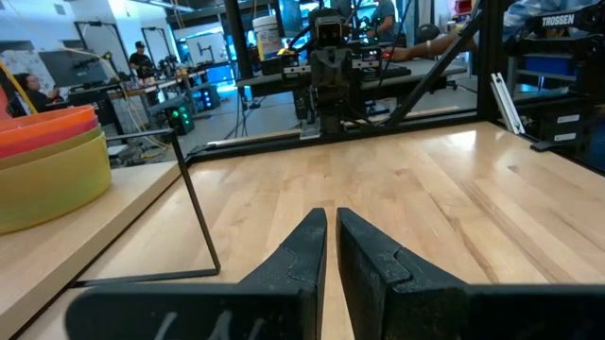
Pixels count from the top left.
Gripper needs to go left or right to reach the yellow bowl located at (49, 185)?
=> Left
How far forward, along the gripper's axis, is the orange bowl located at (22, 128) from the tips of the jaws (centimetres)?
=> 9.9 cm
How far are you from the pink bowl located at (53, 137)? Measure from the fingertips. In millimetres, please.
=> 219 mm
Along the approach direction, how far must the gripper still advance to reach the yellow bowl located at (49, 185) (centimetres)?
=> 10.2 cm
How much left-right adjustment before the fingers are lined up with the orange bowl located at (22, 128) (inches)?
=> Left: 7.7 in
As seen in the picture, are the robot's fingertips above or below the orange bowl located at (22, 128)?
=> Below
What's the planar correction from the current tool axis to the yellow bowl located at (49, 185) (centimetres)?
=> Left: 19.1 cm, down: 2.6 cm
